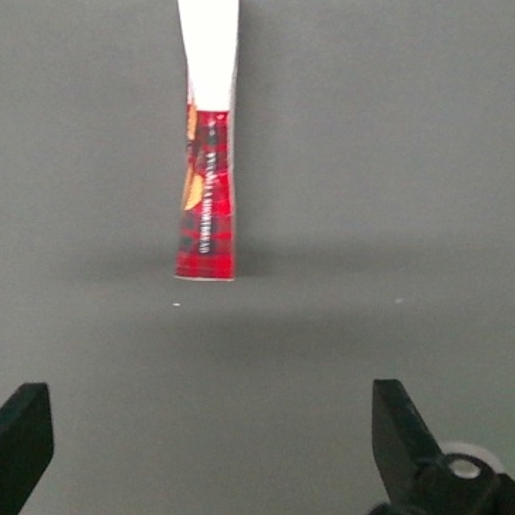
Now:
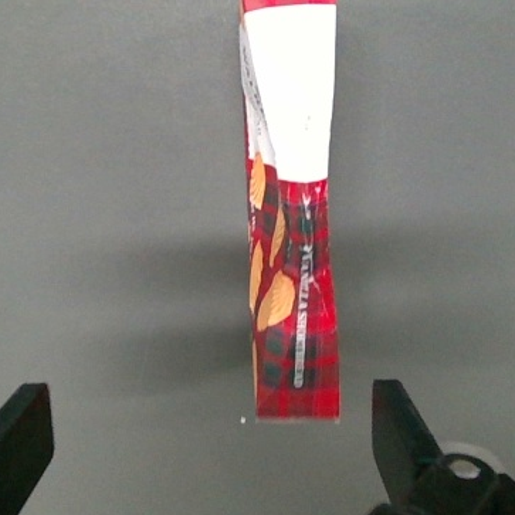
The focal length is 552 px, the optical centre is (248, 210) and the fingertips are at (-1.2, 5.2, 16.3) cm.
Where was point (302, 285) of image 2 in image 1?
[207, 180]
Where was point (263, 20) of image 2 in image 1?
[189, 3]
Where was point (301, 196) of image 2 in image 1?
[208, 120]
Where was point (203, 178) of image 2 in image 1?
[154, 116]
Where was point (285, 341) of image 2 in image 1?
[196, 220]
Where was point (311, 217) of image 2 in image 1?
[214, 135]
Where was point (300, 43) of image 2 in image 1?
[214, 20]
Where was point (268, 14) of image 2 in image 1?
out of view
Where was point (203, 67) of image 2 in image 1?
[158, 35]
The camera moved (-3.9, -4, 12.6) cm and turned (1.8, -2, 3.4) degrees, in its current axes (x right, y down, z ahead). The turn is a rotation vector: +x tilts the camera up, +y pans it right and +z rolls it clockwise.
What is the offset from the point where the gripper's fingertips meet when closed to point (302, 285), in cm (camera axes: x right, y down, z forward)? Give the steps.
Same point in image 1: (207, 180)
Lens distortion: small
Without the rotation = (207, 180) rotated by (-1.8, 2, -3.4) degrees = (225, 199)
Disparity in y = 199 - 285 = -86 px
Pixels from centre = 199 - 210 = -11 px
Depth = (focal length × move down - pixels from centre × move ahead) / disparity = (552 × (-4) - (-11) × 12.6) / (-86) = (-2208 - (-138.6)) / (-86) = -2069.4 / (-86) = 24.1 cm
Right of the camera = (x - centre x) × depth / focal length = (302 - 248) × 24.1 / 552 = 2.4 cm
Down from the camera = (y - centre y) × depth / focal length = (285 - 210) × 24.1 / 552 = 3.3 cm
From the fingertips = (right, down, depth) - fingertips = (2.4, 3.3, 24.1) - (-1.2, 5.2, 16.3) = (3.6, -1.9, 7.8) cm
Between the fingers? no
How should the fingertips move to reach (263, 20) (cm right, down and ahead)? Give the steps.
Same point in image 1: (189, 3)
Lens distortion: small
Without the rotation = (189, 3) rotated by (-1.8, 2, -3.4) degrees = (197, 26)
Disparity in x = 197 - 263 = -66 px
Pixels from centre = 197 - 248 = -51 px
Depth = (focal length × move right - pixels from centre × move ahead) / disparity = (552 × (-3.9) - (-51) × 12.6) / (-66) = (-2152.8 - (-642.6)) / (-66) = -1510.2 / (-66) = 22.9 cm
Right of the camera = (x - centre x) × depth / focal length = (263 - 248) × 22.9 / 552 = 0.6 cm
Down from the camera = (y - centre y) × depth / focal length = (20 - 210) × 22.9 / 552 = -7.9 cm
From the fingertips = (right, down, depth) - fingertips = (0.6, -7.9, 22.9) - (-1.2, 5.2, 16.3) = (1.8, -13.1, 6.6) cm
Between the fingers? no
